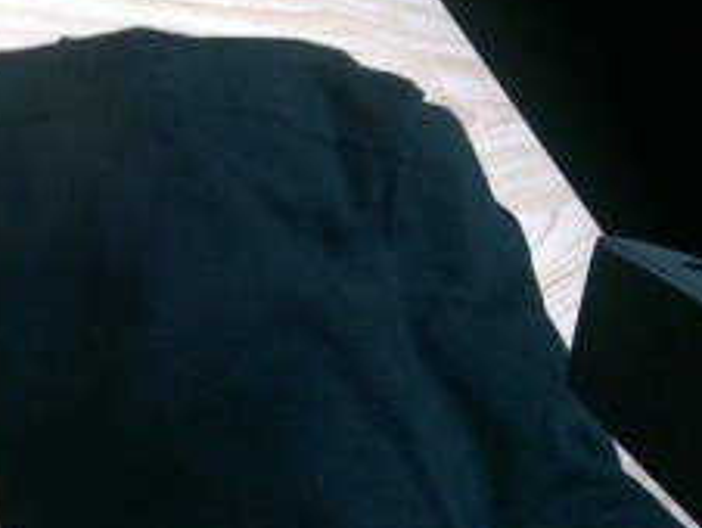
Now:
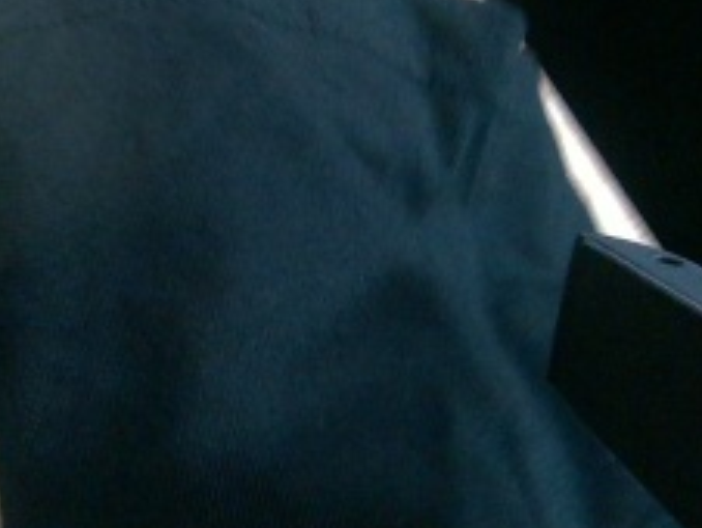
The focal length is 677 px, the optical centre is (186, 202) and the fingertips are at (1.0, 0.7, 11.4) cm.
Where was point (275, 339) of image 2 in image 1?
[189, 356]
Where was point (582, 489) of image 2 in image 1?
[488, 472]
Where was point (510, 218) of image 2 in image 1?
[431, 248]
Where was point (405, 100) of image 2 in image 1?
[317, 160]
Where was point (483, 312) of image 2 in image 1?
[404, 327]
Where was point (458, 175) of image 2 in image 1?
[371, 217]
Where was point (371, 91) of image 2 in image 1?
[285, 155]
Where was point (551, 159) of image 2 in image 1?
[471, 196]
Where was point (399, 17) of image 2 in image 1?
[309, 92]
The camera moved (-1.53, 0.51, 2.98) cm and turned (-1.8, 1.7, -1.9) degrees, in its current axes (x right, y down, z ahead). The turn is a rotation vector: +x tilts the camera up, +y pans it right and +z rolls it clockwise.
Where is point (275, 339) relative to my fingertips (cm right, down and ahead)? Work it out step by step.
Match in image 1: (189, 356)
Lens distortion: small
Without the rotation = (189, 356) rotated by (1.8, -1.7, 1.9) degrees = (164, 334)
Disparity in x = 164 - 275 = -111 px
Pixels from centre = 164 - 186 = -22 px
Depth = (focal length * move right - pixels from centre * move ahead) / disparity = (677 * (-1.53) - (-22) * 2.98) / (-111) = (-1035.81 - (-65.56)) / (-111) = -970.25 / (-111) = 8.7 cm
Right of the camera = (x - centre x) * depth / focal length = (275 - 186) * 8.7 / 677 = 1.1 cm
Down from the camera = (y - centre y) * depth / focal length = (339 - 202) * 8.7 / 677 = 1.8 cm
Offset = (right, down, depth) - fingertips = (1.1, 1.8, 8.7) - (1.0, 0.7, 11.4) = (0.1, 1.1, -2.7) cm
Between the fingers? maybe
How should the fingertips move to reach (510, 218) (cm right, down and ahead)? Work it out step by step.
Match in image 1: (431, 248)
Lens distortion: small
Without the rotation = (431, 248) rotated by (1.8, -1.7, 1.9) degrees = (407, 234)
Disparity in x = 407 - 510 = -103 px
Pixels from centre = 407 - 186 = 221 px
Depth = (focal length * move right - pixels from centre * move ahead) / disparity = (677 * (-1.53) - 221 * 2.98) / (-103) = (-1035.81 - 658.58) / (-103) = -1694.39 / (-103) = 16.5 cm
Right of the camera = (x - centre x) * depth / focal length = (510 - 186) * 16.5 / 677 = 7.9 cm
Down from the camera = (y - centre y) * depth / focal length = (218 - 202) * 16.5 / 677 = 0.4 cm
Offset = (right, down, depth) - fingertips = (7.9, 0.4, 16.5) - (1.0, 0.7, 11.4) = (6.9, -0.3, 5.1) cm
Between the fingers? no
